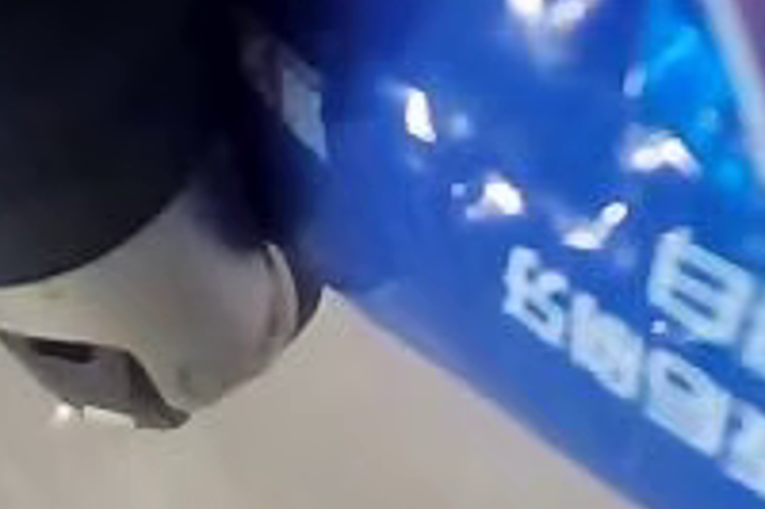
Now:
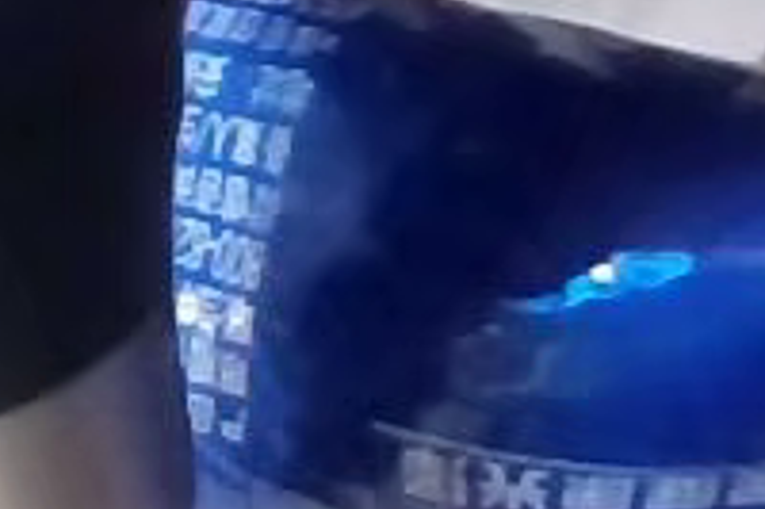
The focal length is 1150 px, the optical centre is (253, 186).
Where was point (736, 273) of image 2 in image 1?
moved
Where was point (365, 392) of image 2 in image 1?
moved
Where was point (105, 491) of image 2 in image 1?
on the gripper
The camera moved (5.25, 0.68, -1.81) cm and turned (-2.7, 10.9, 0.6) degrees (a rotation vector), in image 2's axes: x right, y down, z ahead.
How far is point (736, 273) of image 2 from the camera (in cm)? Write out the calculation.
In image 1: it moved, so can't triangulate
Depth by eye ≈ 7.6 cm
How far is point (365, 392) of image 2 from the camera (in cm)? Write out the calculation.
In image 1: it moved, so can't triangulate
Depth by eye ≈ 9.4 cm
